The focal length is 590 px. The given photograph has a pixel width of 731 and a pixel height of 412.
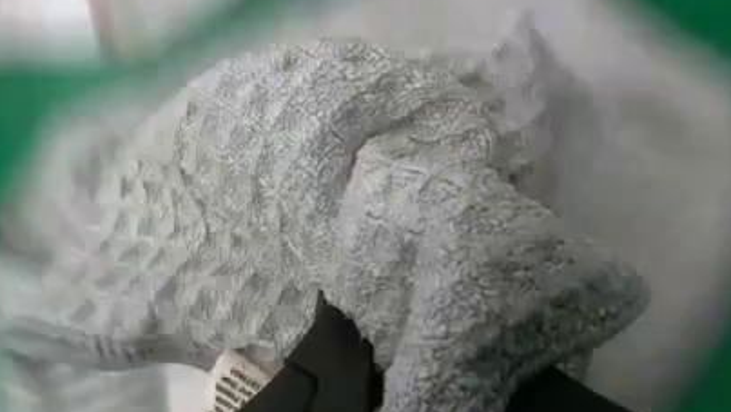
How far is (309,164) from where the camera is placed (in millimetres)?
110

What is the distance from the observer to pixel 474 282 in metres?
0.073

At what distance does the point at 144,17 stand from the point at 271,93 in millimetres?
105

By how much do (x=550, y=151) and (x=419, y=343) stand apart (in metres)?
0.113

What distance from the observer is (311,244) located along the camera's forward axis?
10.9 centimetres

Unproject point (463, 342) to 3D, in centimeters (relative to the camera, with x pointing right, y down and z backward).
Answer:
(1.1, 1.6, -6.8)

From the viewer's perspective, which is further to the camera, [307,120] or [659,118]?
[659,118]

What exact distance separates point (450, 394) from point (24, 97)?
0.186 metres

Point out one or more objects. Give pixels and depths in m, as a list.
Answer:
- waffle towel [477, 340]: 0.068 m

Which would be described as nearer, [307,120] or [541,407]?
[541,407]

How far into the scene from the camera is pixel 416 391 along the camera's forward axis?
2.57 inches

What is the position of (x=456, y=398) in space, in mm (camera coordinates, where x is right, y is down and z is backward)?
(10, 21, -64)

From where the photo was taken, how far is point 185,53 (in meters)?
0.191

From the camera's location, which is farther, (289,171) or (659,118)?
(659,118)

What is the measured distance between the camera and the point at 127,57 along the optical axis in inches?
7.59

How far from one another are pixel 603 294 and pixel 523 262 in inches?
0.47

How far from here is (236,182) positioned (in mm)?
121

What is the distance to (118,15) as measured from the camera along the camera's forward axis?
19.9cm
